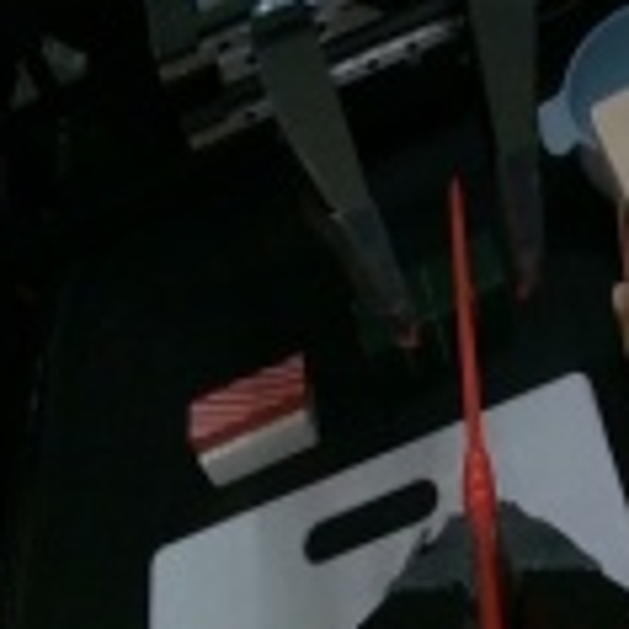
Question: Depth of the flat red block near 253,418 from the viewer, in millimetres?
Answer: 526 millimetres

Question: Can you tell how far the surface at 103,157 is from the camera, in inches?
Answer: 32.9 inches

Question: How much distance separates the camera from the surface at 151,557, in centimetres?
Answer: 53.3 centimetres

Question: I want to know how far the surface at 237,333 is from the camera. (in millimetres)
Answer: 618 millimetres

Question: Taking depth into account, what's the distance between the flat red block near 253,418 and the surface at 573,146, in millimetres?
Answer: 233 millimetres

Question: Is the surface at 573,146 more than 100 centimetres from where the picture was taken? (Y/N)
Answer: N

